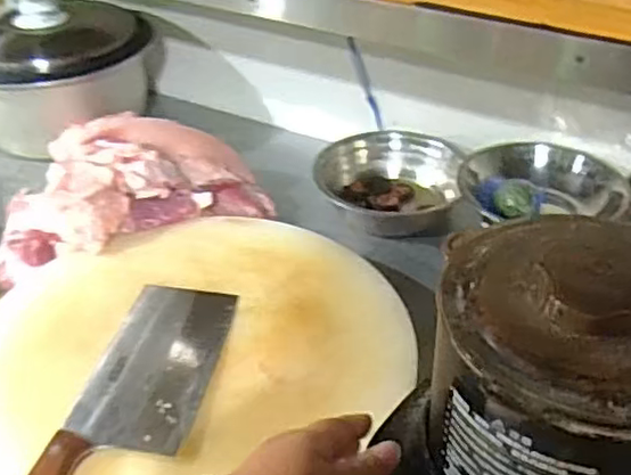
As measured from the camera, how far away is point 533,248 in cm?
33.6

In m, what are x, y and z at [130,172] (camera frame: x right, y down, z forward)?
(-0.212, -0.074, 0.825)

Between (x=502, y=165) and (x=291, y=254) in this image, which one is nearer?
(x=291, y=254)

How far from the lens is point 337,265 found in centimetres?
75.3

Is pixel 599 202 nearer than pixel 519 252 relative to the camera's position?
No

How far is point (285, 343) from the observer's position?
2.198ft

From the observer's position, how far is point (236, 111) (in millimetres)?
1150

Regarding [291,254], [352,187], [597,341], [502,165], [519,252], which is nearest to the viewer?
[597,341]

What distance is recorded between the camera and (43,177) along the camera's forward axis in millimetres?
990

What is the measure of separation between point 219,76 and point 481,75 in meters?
0.42

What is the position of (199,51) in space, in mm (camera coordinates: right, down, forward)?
(-179, -288, 1117)

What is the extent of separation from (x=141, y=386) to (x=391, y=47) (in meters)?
0.57

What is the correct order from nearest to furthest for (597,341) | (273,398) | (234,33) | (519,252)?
(597,341) → (519,252) → (273,398) → (234,33)

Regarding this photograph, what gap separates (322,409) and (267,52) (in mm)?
646

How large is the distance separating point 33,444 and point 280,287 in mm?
272

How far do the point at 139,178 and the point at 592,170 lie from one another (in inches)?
20.61

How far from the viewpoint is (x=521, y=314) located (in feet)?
1.00

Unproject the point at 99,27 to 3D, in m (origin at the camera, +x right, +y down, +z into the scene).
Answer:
(-0.305, -0.296, 1.020)

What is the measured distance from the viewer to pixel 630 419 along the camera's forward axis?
0.880 ft

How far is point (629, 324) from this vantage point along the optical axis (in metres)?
0.29

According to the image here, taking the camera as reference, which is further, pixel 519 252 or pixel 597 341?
pixel 519 252

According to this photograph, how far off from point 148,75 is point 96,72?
17.0cm

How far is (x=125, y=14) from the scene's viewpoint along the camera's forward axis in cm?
108.8
